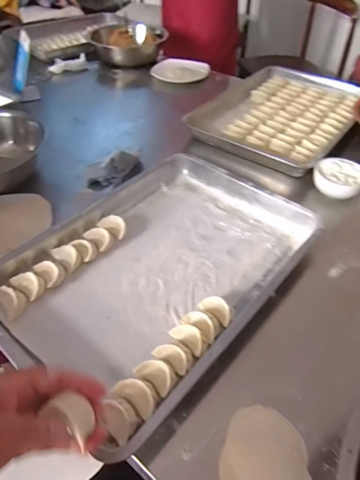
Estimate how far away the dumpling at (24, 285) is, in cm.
53.6
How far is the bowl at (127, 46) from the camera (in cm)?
126.8
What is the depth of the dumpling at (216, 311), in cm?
50.7
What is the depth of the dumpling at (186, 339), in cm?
47.4
